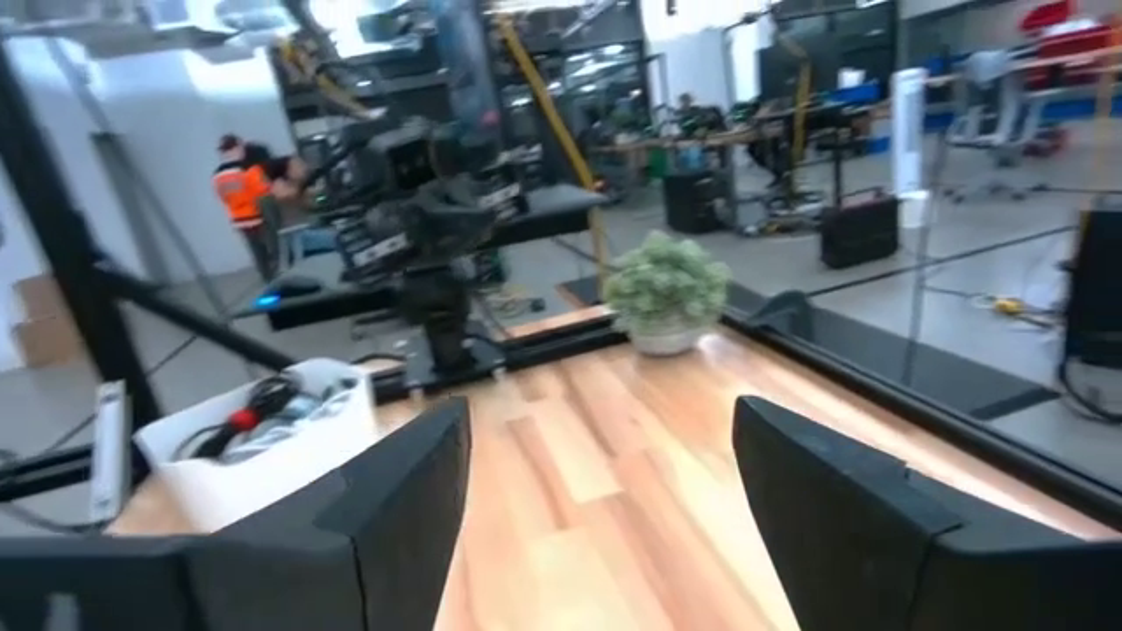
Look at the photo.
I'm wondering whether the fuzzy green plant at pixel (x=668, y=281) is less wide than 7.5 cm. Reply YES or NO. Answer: NO.
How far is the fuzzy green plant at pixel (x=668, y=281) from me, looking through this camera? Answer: Close to 63.3 cm.
